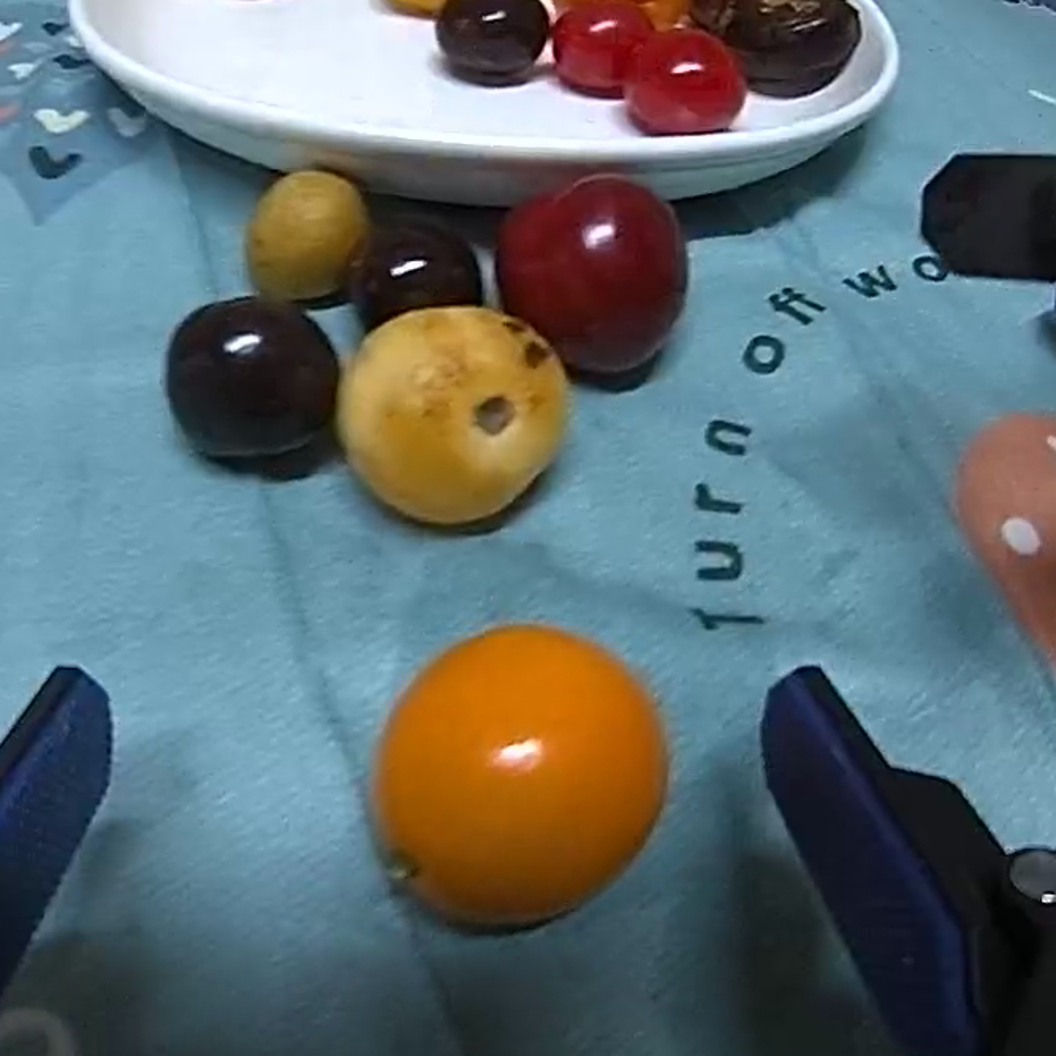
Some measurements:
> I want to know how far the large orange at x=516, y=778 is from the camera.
10.5 cm
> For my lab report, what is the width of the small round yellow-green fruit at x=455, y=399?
3.7 cm
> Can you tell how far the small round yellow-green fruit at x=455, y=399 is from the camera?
15.1 cm
